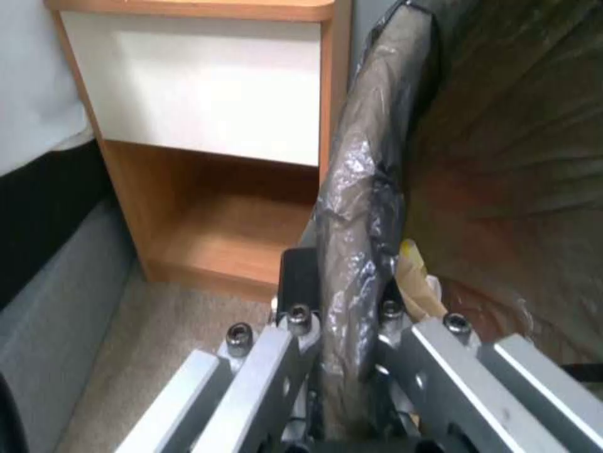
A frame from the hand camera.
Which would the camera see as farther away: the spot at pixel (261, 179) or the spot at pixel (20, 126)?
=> Of the two, the spot at pixel (261, 179) and the spot at pixel (20, 126), the farther is the spot at pixel (261, 179).
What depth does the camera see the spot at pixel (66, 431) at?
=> Seen from the camera, the spot at pixel (66, 431) lies at a depth of 49 cm.
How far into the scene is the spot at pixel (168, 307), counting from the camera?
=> The spot at pixel (168, 307) lies at roughly 63 cm from the camera.
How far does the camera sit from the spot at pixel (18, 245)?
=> Measured from the camera, the spot at pixel (18, 245) is 41 cm away.
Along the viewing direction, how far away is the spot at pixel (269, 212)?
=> The spot at pixel (269, 212) lies at roughly 71 cm from the camera.
